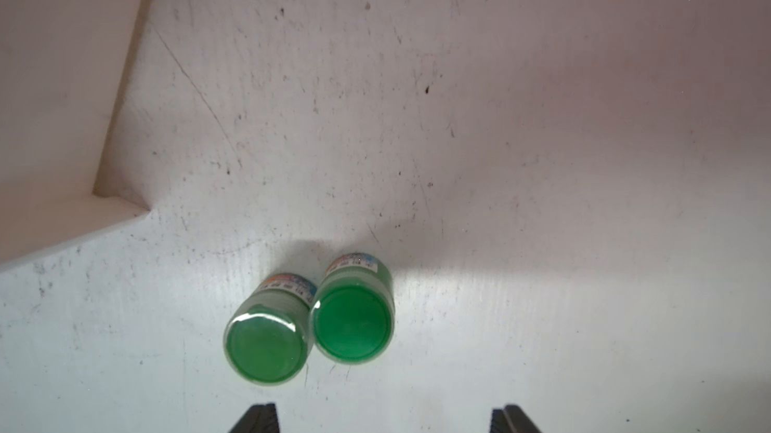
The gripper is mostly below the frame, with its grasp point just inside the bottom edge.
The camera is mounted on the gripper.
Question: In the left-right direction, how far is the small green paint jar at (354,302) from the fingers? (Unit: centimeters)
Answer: It's 1.5 cm to the left.

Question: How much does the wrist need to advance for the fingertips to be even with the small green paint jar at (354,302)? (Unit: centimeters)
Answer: Around 4.6 cm forward.

